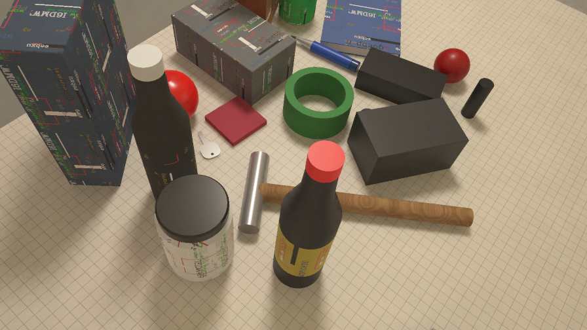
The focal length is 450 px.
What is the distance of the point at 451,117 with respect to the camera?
0.61m

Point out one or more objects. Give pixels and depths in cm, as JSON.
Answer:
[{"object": "cylinder", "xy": [477, 97], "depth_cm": 66.9}, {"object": "ball", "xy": [453, 64], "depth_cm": 70.3}, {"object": "bottle", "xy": [309, 218], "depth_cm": 39.9}, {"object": "marker", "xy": [329, 54], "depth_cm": 73.7}]

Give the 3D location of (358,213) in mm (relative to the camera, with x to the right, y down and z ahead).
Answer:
(85, 63, 581)

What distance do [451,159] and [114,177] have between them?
451 mm

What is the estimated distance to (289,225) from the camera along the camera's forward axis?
1.365ft

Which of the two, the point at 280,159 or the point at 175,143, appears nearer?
the point at 175,143

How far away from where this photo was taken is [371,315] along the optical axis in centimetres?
51.8

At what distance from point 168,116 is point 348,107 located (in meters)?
0.28

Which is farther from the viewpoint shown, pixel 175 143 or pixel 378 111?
pixel 378 111

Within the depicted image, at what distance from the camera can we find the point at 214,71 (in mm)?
688

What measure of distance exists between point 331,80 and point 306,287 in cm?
31.0

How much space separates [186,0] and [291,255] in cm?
84.1

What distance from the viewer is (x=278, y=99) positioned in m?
0.69

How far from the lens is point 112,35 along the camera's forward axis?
1.724 feet

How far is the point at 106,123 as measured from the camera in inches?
20.38

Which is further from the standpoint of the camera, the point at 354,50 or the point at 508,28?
the point at 508,28

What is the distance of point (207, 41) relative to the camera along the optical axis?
64.9 cm

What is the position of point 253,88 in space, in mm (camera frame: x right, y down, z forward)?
(-58, -111, 651)
